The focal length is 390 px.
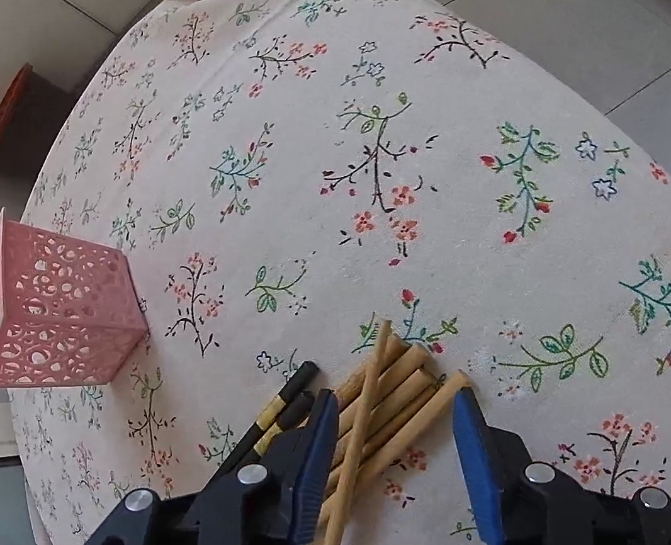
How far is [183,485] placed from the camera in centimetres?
19.3

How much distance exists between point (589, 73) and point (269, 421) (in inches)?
20.43

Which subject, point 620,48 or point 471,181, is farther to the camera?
point 620,48

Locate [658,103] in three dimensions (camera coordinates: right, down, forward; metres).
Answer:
(0.388, -0.228, 0.324)

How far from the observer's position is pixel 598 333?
11.9cm

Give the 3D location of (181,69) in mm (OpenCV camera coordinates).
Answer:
(-129, -163, 265)

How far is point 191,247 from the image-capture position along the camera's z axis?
214 mm

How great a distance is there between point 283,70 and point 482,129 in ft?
0.41

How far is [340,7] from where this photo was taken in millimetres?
205

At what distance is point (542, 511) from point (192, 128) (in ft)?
0.88

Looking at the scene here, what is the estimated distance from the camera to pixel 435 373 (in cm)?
14.4

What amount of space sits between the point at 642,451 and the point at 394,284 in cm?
12.4

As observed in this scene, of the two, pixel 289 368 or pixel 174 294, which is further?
pixel 174 294

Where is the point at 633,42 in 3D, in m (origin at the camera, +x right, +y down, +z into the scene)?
(0.387, -0.337, 0.345)

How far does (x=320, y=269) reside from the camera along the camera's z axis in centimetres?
17.4

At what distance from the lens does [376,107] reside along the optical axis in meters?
0.18

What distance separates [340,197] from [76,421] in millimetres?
282

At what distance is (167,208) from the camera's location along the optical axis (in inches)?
9.06

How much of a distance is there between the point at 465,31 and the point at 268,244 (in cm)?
15.0

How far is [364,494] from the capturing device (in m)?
0.15

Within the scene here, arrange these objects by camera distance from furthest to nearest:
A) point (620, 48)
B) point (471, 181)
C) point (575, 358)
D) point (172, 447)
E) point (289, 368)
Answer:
1. point (620, 48)
2. point (172, 447)
3. point (289, 368)
4. point (471, 181)
5. point (575, 358)

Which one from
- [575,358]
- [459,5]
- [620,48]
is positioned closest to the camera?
[575,358]

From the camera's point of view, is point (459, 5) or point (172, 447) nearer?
point (172, 447)
